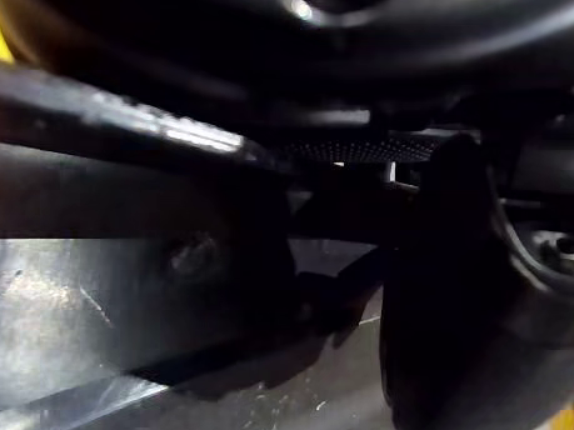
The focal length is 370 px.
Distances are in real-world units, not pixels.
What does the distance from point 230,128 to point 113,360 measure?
5.4 centimetres

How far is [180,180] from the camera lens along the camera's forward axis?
0.248 feet

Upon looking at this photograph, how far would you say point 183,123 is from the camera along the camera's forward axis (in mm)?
67

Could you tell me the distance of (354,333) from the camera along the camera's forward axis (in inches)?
4.50

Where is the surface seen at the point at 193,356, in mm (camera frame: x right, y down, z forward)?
(-22, 34, 92)

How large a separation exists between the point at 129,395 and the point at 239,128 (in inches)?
2.44

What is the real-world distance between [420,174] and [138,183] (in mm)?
54

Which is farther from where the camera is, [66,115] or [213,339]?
[213,339]

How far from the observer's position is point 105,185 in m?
0.07

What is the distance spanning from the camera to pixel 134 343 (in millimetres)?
83

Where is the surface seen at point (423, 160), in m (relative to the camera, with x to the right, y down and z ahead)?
(0.028, -0.011, 0.075)

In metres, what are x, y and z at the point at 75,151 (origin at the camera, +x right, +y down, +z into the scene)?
(-0.033, -0.010, 0.066)

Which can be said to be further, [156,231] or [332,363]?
[332,363]

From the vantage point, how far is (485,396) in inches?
2.23

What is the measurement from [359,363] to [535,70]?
0.328ft

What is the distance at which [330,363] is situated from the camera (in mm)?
113

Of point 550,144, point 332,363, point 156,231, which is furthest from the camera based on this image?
point 332,363

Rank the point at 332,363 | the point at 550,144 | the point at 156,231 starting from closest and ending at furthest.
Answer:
the point at 550,144, the point at 156,231, the point at 332,363

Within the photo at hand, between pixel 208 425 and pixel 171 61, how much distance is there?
8.5cm

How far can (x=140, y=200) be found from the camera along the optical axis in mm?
75

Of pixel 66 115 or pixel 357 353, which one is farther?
pixel 357 353

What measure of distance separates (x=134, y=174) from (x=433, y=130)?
54 mm

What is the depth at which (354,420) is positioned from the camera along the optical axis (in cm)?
12.2
